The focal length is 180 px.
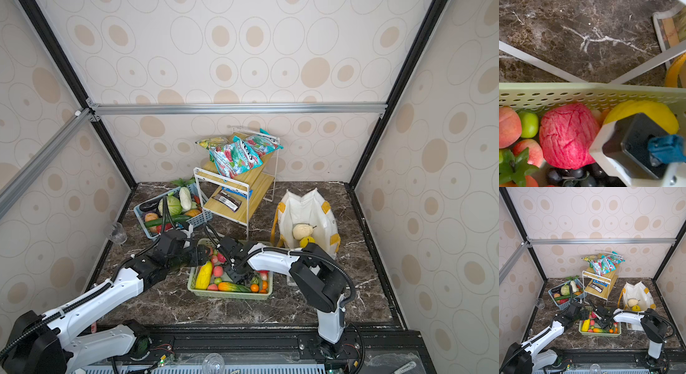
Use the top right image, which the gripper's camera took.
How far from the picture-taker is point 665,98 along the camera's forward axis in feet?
0.896

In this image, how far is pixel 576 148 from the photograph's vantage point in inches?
7.07

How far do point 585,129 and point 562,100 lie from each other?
0.037 meters

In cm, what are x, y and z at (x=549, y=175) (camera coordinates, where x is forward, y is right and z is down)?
(20.6, -4.9, 9.0)

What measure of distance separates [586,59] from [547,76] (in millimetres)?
77

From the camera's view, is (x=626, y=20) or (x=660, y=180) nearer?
(x=660, y=180)

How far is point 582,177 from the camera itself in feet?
0.679

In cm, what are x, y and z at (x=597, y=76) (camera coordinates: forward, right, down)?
(31.1, 0.4, -2.6)

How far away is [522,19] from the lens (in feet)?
0.845

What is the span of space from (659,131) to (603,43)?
0.716ft

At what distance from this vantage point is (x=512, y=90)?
14.1 centimetres

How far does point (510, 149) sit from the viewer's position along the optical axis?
0.600 ft

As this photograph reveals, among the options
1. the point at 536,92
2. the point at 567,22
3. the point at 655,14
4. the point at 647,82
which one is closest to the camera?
the point at 536,92

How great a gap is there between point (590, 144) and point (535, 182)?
65 millimetres

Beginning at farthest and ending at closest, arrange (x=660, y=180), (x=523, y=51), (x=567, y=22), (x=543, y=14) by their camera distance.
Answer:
(x=567, y=22), (x=543, y=14), (x=523, y=51), (x=660, y=180)

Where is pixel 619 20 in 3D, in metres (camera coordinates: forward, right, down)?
(0.381, 0.043, -0.127)

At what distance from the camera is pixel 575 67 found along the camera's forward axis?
0.291 metres

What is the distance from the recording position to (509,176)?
0.483ft

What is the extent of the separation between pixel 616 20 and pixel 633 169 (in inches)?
11.76

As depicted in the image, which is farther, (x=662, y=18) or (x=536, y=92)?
(x=662, y=18)

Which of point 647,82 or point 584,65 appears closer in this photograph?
point 584,65

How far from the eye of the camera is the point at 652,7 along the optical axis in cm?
45.3

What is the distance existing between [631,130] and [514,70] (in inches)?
6.44
